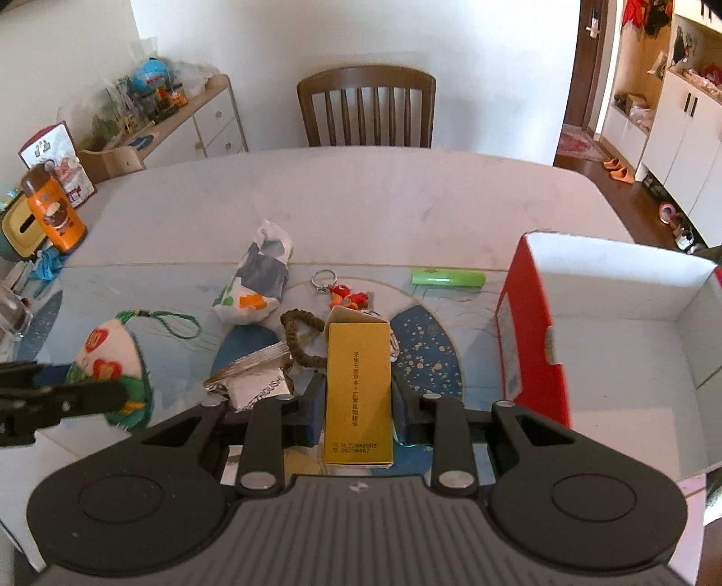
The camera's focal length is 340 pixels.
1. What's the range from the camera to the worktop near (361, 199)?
48.7 cm
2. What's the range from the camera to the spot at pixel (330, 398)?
12.1 cm
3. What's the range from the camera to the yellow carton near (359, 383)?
12.3 cm
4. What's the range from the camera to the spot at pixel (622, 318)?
31.2 cm
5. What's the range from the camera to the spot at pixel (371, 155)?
59.0 cm
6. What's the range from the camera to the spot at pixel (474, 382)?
28.9 cm
